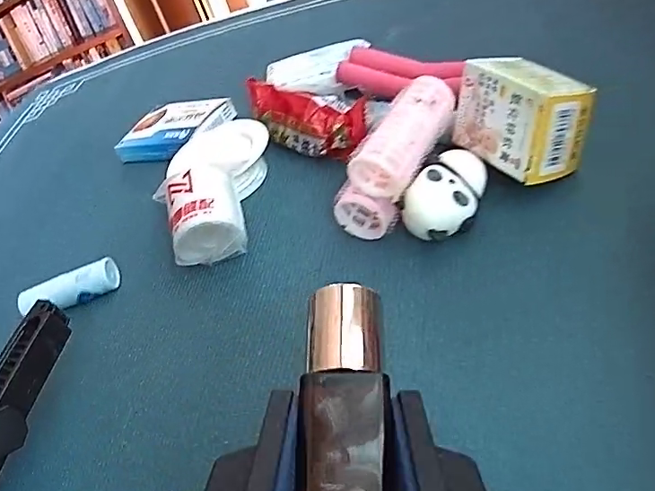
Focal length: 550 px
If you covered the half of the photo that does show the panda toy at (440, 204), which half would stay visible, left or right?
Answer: left
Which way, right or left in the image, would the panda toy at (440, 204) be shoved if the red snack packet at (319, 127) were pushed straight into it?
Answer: right
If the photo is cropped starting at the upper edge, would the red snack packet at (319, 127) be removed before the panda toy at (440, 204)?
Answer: yes
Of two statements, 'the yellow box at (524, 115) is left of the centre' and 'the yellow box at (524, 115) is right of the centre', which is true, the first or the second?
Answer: the second
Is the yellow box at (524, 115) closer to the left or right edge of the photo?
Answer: right
